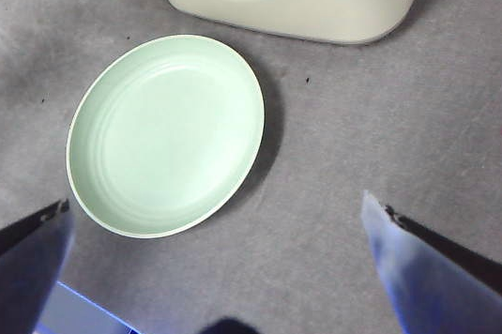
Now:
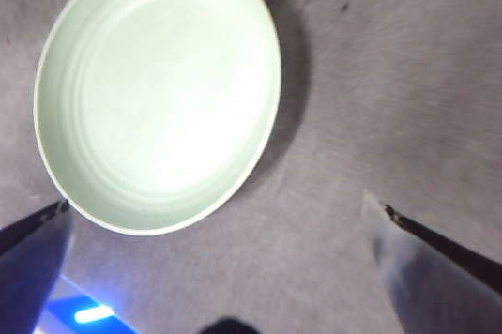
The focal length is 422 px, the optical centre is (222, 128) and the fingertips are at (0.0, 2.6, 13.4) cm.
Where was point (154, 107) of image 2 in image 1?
[164, 147]
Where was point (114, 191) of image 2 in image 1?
[126, 212]
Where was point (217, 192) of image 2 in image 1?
[213, 204]
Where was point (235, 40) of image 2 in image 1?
[230, 99]
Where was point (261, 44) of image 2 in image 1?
[249, 101]
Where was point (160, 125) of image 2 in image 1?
[168, 160]
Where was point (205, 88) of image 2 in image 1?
[206, 133]
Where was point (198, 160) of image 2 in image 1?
[197, 184]
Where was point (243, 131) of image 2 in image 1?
[234, 161]
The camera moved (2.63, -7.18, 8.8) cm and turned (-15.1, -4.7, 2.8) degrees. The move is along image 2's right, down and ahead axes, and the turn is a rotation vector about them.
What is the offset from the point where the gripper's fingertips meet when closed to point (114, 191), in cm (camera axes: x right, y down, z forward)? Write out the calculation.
Same point in image 1: (126, 212)
Lens distortion: small
Without the rotation = (126, 212) rotated by (15.1, 4.7, -2.8) degrees = (165, 103)
Shift in y = 103 - 191 = -88 px
Pixels from centre = 103 - 128 = -25 px
Depth = (focal length * move down - pixels from centre * move ahead) / shift = (422 * (-7.18) - (-25) * 8.8) / (-88) = (-3029.96 - (-220)) / (-88) = -2809.96 / (-88) = 31.9 cm
Right of the camera = (x - centre x) * depth / focal length = (114 - 222) * 31.9 / 422 = -8.2 cm
Down from the camera = (y - centre y) * depth / focal length = (191 - 128) * 31.9 / 422 = 4.8 cm
Offset = (right, down, depth) - fingertips = (-8.2, 4.8, 31.9) - (0.0, 2.6, 13.4) = (-8.2, 2.2, 18.5) cm
Between the fingers? no
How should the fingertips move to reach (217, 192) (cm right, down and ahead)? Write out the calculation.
Same point in image 1: (213, 204)
Lens distortion: small
Without the rotation = (213, 204) rotated by (15.1, 4.7, -2.8) degrees = (249, 91)
Shift in y = 91 - 192 = -101 px
Pixels from centre = 91 - 128 = -37 px
Depth = (focal length * move down - pixels from centre * move ahead) / shift = (422 * (-7.18) - (-37) * 8.8) / (-101) = (-3029.96 - (-325.6)) / (-101) = -2704.36 / (-101) = 26.8 cm
Right of the camera = (x - centre x) * depth / focal length = (217 - 222) * 26.8 / 422 = -0.3 cm
Down from the camera = (y - centre y) * depth / focal length = (192 - 128) * 26.8 / 422 = 4.1 cm
Offset = (right, down, depth) - fingertips = (-0.3, 4.1, 26.8) - (0.0, 2.6, 13.4) = (-0.3, 1.5, 13.4) cm
Between the fingers? no
